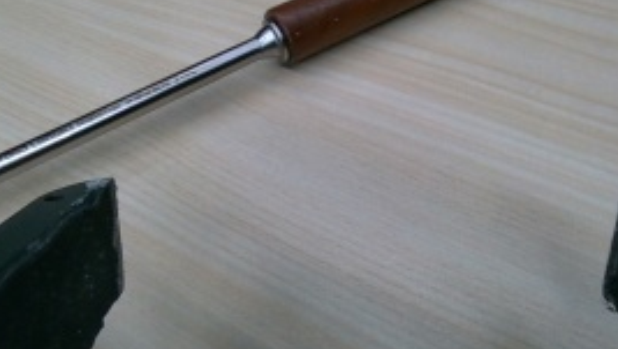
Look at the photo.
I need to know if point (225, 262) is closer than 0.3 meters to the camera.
Yes
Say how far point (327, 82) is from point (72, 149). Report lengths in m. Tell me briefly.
distance from point (327, 82) to point (72, 149) is roughly 0.075 meters
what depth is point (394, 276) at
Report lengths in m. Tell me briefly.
The range from the camera to point (394, 276) is 0.121 meters.
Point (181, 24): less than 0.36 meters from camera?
Yes
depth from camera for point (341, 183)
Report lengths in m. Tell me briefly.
Looking through the camera, point (341, 183) is about 0.135 meters away.
